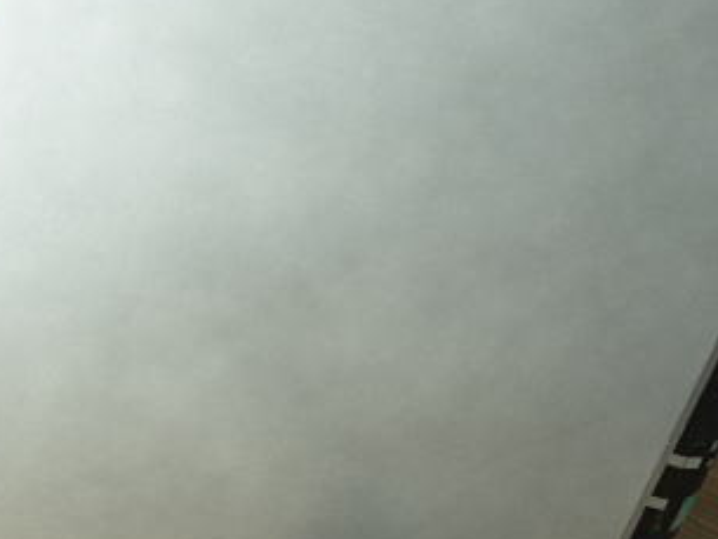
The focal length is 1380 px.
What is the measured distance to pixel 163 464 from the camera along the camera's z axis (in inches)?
26.17

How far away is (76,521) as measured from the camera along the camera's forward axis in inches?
26.76

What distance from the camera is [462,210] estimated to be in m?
0.595

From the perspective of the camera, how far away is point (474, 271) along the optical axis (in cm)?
61.8

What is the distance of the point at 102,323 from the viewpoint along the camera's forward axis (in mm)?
607

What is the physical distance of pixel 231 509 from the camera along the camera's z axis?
69.0cm

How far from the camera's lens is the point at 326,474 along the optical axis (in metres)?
0.684

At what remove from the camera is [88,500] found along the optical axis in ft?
2.205

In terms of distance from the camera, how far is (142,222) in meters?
0.577
